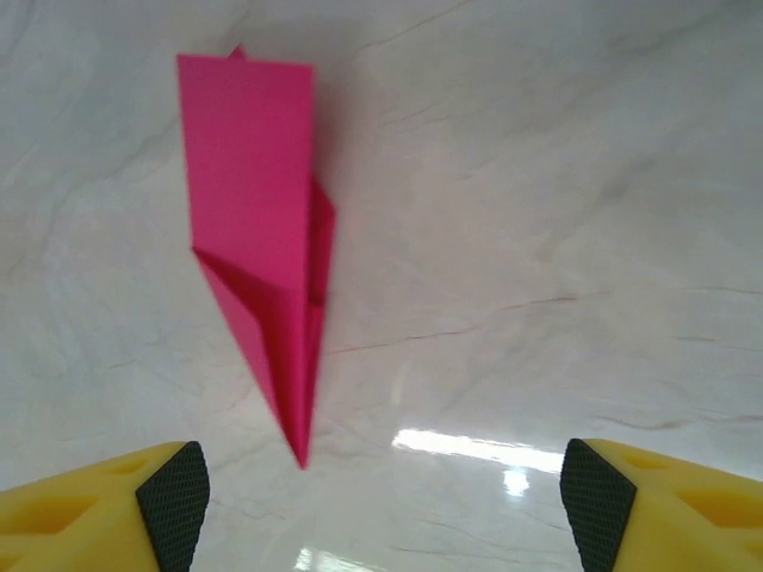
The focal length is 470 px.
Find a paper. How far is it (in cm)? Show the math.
Location: (260, 213)
Edge pixels: (249, 61), (279, 423)
Size in pixels = √((279 − 249)² + (423 − 61)²) = 363 px
Physical size ≈ 16.9 cm
Distance = focal length × physical size / size in pixels = 470 × 16.9 / 363 = 21.9 cm
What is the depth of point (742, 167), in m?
0.14
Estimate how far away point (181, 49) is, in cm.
23.6
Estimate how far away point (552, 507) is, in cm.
18.3
